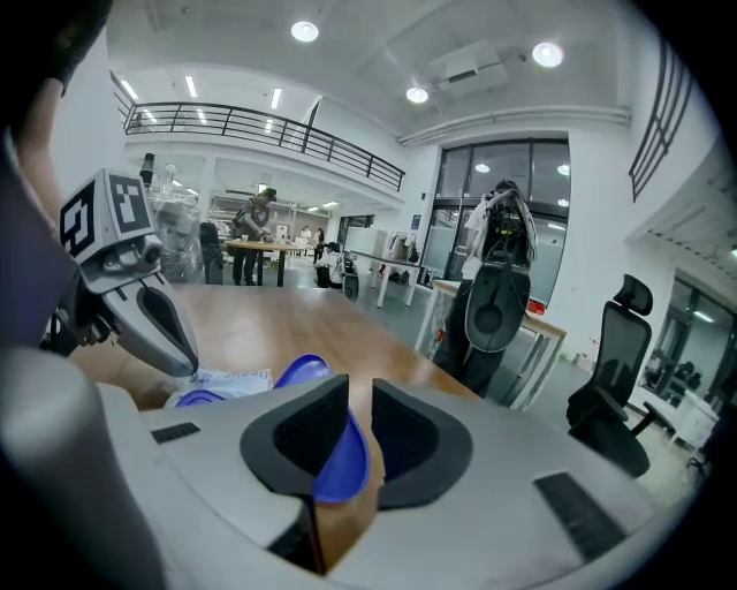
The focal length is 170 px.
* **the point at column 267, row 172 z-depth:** 336.9 cm
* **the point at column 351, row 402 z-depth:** 19.9 cm
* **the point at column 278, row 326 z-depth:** 32.4 cm
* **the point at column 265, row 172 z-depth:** 340.0 cm
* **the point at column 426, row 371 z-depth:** 28.1 cm
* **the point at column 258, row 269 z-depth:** 222.4 cm
